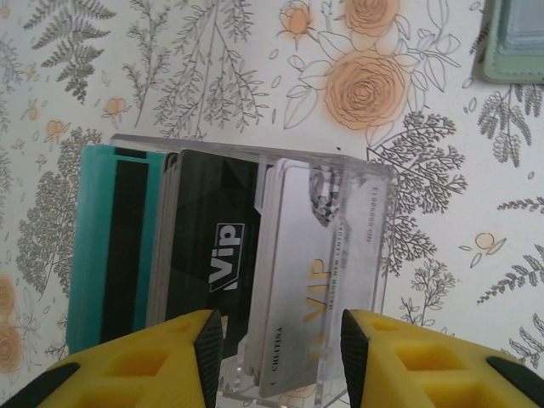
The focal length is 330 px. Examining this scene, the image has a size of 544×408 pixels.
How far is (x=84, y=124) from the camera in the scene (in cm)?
23.3

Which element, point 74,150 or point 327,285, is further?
point 74,150

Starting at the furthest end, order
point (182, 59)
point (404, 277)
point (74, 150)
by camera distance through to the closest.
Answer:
point (74, 150) > point (182, 59) > point (404, 277)

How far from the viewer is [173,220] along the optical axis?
0.12 m

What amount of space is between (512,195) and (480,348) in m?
0.10

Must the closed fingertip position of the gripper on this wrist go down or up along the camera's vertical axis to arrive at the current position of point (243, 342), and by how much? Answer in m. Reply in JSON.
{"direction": "down", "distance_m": 0.022}

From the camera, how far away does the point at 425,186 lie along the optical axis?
0.513 ft

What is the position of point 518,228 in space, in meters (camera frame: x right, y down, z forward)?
(0.107, 0.010, 0.143)

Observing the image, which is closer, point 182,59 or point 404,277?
point 404,277

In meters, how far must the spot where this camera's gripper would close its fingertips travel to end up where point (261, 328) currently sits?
0.04

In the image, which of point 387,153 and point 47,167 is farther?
point 47,167

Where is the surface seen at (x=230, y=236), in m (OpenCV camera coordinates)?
(-0.019, 0.014, 0.143)

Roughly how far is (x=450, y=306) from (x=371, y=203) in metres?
0.06

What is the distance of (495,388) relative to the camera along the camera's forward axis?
55 millimetres

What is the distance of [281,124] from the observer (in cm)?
18.1

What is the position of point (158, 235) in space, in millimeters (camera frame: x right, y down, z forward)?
(-45, 12, 127)

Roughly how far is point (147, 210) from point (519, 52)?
17.1cm

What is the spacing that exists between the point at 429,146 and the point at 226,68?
0.12 meters

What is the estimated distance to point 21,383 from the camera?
0.26 meters

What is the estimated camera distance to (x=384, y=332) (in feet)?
0.24

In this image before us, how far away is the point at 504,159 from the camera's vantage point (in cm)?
14.5

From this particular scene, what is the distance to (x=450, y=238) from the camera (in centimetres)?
15.3

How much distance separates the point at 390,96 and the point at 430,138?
2.8cm

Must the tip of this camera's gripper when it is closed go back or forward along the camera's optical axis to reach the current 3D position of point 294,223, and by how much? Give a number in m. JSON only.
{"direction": "forward", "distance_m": 0.036}

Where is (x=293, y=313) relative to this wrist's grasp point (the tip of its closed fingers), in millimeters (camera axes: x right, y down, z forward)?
(6, 9, 39)

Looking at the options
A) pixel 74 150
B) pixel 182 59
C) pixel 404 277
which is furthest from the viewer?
pixel 74 150

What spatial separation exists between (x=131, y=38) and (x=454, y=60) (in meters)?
0.20
